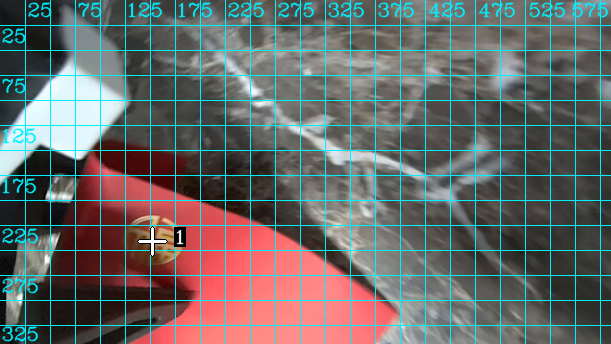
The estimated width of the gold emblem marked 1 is 25 mm.
